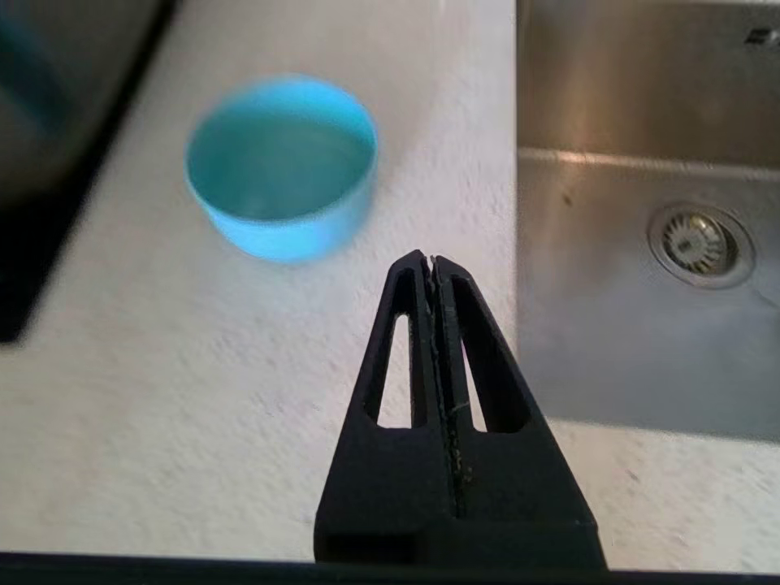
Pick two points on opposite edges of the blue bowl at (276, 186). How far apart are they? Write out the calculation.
Physical size ≈ 11.4 cm
Edges: (268, 259), (290, 77)
Apparent size = √((290 - 268)² + (259 - 77)²) = 183 px
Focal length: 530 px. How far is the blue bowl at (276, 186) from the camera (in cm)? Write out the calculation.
Distance = focal length × physical size / apparent size = 530 × 11.4 / 183 = 33.0 cm
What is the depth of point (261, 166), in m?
0.340
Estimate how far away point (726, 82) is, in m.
0.441
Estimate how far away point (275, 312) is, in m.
0.303
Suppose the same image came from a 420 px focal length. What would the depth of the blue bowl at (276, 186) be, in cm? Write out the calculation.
Distance = focal length × physical size / apparent size = 420 × 11.4 / 183 = 26.2 cm
